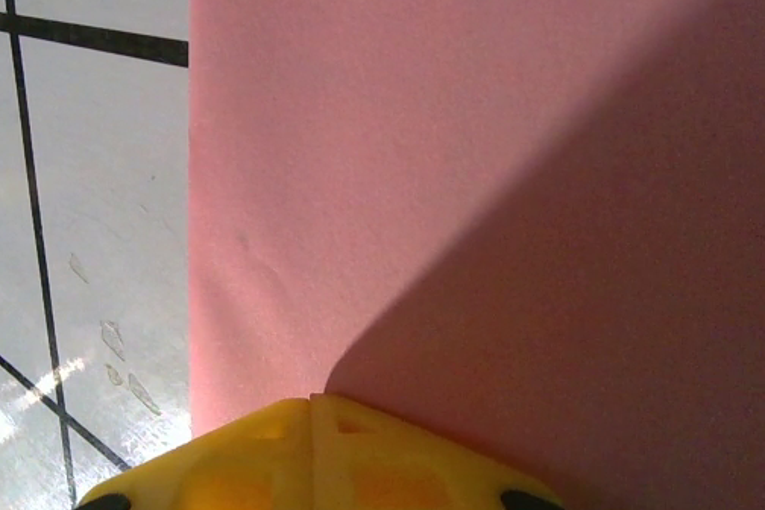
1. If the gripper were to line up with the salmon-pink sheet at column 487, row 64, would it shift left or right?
right
